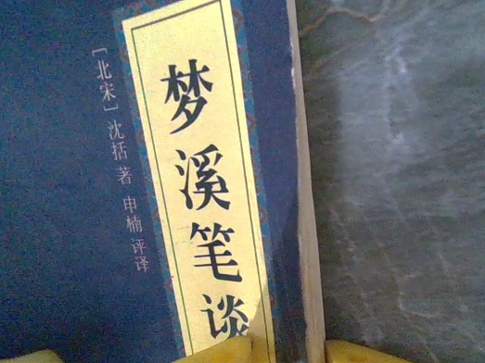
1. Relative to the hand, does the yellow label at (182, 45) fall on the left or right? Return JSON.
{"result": "left"}
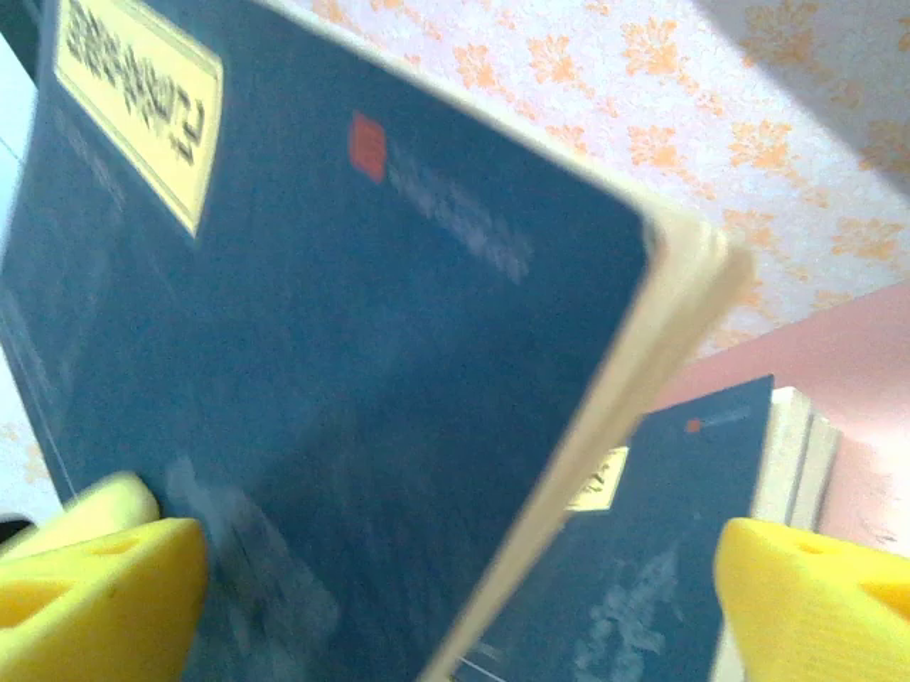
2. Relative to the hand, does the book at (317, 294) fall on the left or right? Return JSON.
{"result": "left"}
